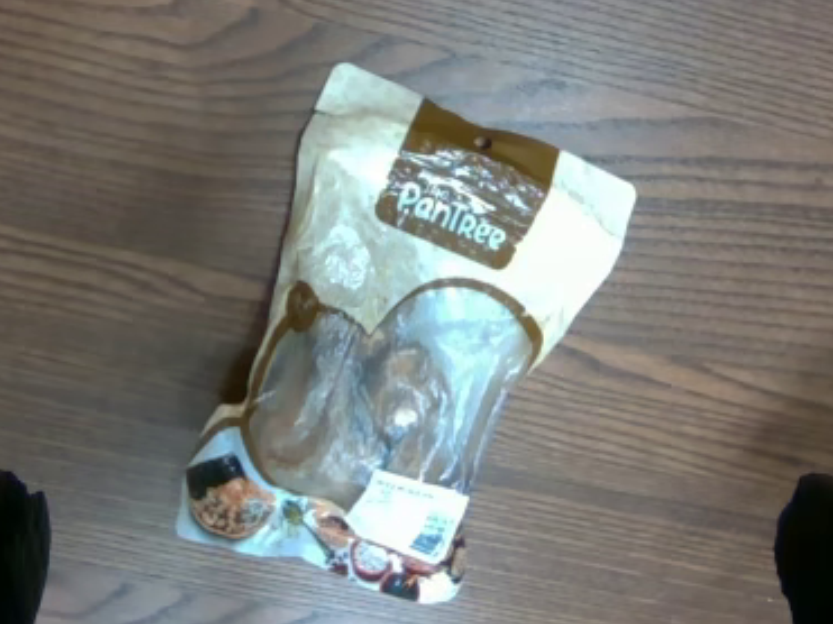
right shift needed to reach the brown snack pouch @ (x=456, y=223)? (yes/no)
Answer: Yes.
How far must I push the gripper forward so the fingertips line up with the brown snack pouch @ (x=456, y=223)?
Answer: 0.235 metres.
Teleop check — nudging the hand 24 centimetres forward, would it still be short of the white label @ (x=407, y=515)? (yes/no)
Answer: No.
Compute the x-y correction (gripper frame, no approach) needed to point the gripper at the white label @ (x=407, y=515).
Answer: Right by 0.010 metres; down by 0.175 metres.
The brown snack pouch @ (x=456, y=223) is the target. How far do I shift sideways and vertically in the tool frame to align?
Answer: Right by 0.032 metres; down by 0.060 metres.
